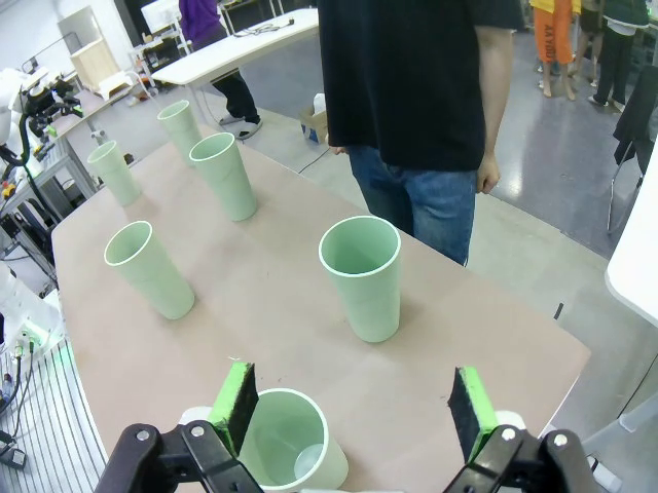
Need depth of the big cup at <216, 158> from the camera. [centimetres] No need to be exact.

It's 60 cm away.

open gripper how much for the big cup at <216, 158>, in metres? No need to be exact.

Something like 0.07 m.

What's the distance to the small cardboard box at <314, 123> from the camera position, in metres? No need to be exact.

Close to 2.35 m.

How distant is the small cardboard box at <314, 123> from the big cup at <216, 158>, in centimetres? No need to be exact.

Approximately 190 cm.

